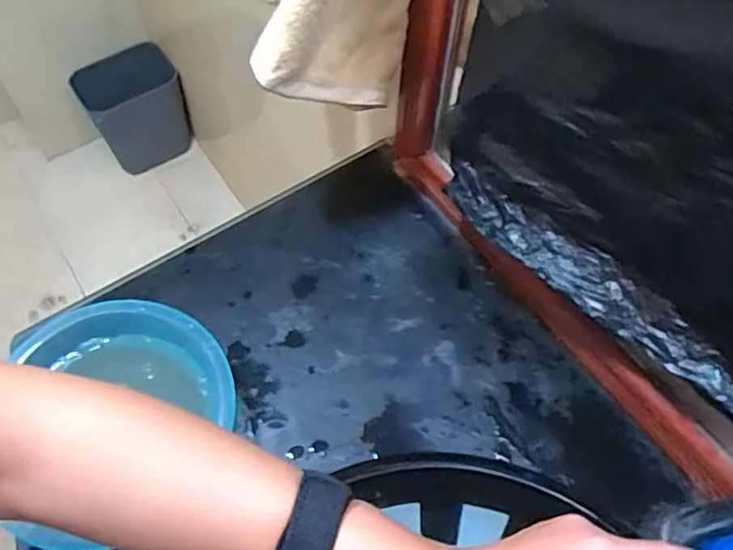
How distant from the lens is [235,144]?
1890mm

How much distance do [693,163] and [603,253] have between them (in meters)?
0.121

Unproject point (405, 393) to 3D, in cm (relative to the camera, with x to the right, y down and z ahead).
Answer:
(3.5, 10.8, 58.0)

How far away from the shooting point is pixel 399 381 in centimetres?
58.5

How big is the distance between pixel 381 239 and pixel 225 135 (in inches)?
52.76

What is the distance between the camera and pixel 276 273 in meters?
0.650

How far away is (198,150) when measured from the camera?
184.1cm

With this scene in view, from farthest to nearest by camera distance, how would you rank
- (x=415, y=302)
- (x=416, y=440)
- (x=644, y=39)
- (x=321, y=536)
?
(x=415, y=302) > (x=416, y=440) > (x=644, y=39) > (x=321, y=536)

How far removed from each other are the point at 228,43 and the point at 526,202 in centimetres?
131.8

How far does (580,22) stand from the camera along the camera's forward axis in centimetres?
40.1

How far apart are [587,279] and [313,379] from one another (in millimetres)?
256

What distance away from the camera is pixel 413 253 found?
25.90 inches

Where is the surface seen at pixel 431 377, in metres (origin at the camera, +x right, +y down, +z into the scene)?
(0.060, 0.094, 0.586)

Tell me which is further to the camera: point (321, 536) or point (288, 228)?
point (288, 228)

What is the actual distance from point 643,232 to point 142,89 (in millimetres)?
1367

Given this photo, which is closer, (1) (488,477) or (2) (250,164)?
(1) (488,477)

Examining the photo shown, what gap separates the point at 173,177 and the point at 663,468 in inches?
59.85

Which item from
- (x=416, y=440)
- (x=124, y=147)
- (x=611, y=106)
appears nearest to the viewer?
(x=611, y=106)

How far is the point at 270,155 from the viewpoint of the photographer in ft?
6.230

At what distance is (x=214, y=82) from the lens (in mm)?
1764

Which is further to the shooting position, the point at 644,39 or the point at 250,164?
the point at 250,164

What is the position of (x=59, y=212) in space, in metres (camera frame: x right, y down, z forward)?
(-0.872, -0.177, 1.781)

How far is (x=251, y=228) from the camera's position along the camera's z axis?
2.258 ft
